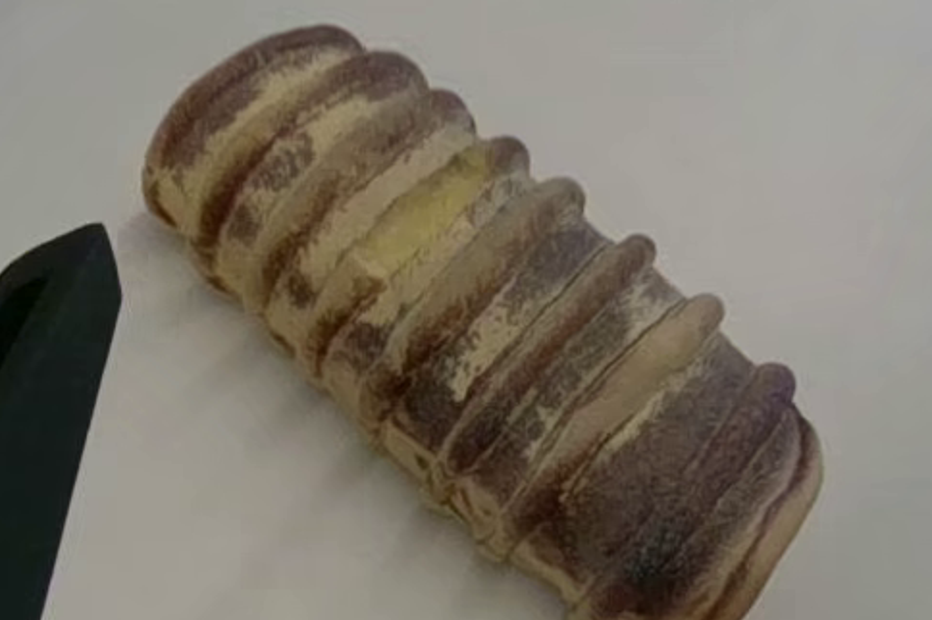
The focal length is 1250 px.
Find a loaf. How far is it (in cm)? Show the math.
Pixel: (551, 386)
Endpoints: (197, 79), (771, 573)
Size in the image = √((771 − 197)² + (573 − 79)²) = 757 px
Actual size ≈ 15.0 cm
Distance = focal length × actual size / size in the image = 1250 × 15.0 / 757 = 24.8 cm
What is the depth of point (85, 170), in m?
0.28
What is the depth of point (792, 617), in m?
0.26
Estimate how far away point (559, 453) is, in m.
0.23
